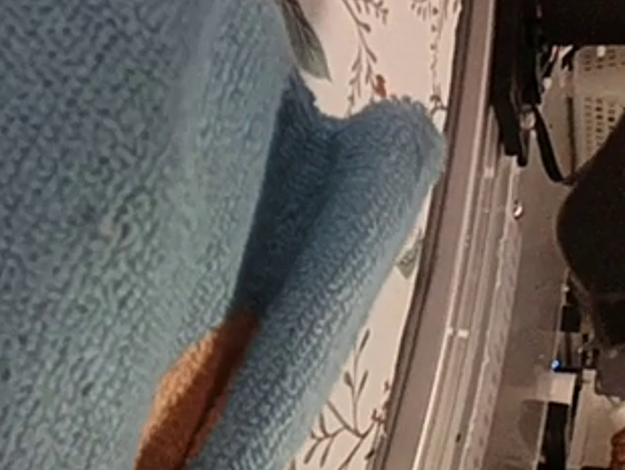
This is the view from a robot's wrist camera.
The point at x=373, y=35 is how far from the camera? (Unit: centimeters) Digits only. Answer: 17
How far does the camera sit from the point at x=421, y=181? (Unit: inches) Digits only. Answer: 4
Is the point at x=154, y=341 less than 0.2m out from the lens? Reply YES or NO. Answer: YES
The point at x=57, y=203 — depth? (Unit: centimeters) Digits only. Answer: 6
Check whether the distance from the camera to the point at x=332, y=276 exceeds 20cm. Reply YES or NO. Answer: NO
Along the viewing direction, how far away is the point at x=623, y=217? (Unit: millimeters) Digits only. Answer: 93
